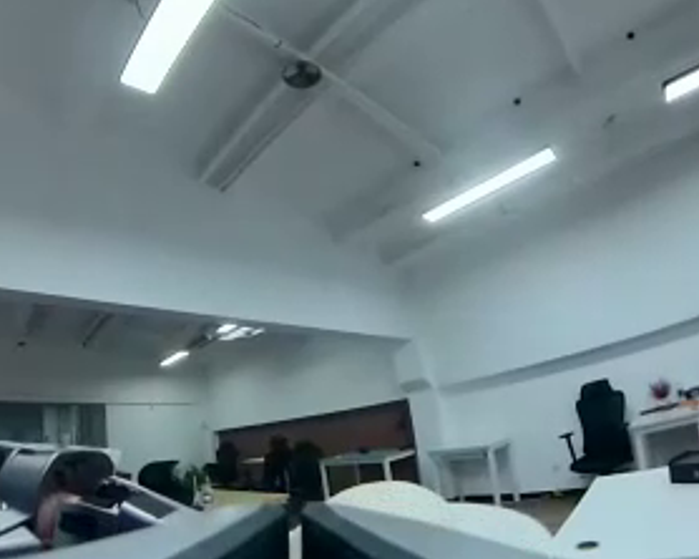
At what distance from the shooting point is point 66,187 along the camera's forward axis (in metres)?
2.198

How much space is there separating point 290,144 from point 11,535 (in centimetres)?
319.8

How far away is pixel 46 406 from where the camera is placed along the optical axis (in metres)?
4.356

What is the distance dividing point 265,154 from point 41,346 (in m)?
4.656

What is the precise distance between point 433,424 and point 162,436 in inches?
156.09

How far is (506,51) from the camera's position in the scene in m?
2.511

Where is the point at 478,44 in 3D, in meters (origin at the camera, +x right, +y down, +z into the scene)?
(0.928, -1.637, 2.445)

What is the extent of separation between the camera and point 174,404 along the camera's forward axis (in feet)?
17.416

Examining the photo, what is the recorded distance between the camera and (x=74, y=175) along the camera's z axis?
2261 mm

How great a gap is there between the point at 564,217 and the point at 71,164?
4.489 m

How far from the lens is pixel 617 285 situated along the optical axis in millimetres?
3369

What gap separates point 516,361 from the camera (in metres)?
3.915

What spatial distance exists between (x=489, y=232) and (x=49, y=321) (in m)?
6.201

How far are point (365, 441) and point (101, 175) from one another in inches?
177.61

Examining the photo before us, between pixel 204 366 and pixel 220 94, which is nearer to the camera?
pixel 220 94

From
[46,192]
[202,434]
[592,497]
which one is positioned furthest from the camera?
[202,434]

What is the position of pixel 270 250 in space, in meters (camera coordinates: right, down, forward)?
(-0.717, -0.272, 3.424)

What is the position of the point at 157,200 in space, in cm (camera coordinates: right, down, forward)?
(-147.9, -64.5, 271.3)

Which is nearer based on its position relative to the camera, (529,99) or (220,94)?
(220,94)

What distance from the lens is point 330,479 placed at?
17.701 feet

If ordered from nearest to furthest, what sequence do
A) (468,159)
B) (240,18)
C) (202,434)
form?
1. (240,18)
2. (468,159)
3. (202,434)

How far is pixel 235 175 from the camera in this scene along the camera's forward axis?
3015 millimetres

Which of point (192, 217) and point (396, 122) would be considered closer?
point (396, 122)
